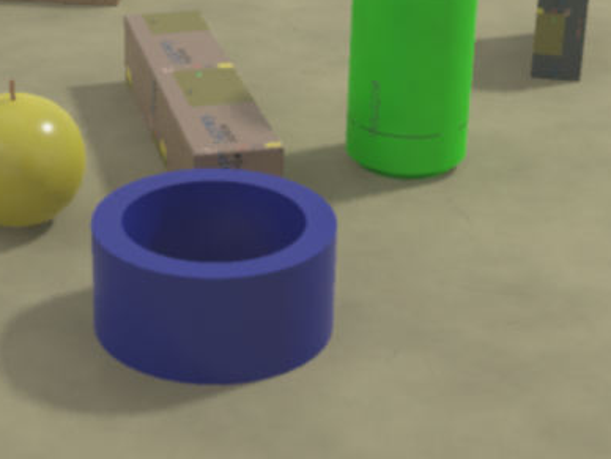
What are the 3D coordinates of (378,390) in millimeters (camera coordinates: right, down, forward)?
(29, 63, 663)

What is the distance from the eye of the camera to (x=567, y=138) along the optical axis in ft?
2.925

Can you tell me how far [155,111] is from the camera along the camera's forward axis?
33.74 inches

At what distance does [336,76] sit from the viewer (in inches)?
37.89

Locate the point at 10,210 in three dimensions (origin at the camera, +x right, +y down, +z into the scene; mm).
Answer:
(-134, -9, 754)

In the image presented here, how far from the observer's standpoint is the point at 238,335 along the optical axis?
2.144 ft

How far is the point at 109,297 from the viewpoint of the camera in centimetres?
66.7

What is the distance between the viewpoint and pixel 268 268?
64.8 centimetres

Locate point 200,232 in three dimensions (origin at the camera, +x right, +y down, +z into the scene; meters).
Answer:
(-0.046, 0.001, 0.729)

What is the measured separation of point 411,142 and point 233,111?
0.291ft

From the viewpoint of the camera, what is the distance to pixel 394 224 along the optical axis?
79.4 centimetres

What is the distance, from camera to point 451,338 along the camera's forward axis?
2.300 feet

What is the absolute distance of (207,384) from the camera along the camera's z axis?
26.05 inches
